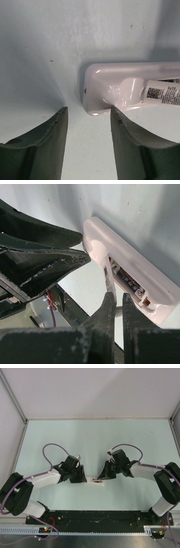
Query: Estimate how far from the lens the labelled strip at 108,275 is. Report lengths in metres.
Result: That's 0.165m.
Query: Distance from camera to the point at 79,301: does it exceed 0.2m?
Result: yes
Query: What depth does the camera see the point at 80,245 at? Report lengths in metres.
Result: Depth: 0.256m.
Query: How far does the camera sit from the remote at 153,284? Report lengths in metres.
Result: Roughly 0.138m.
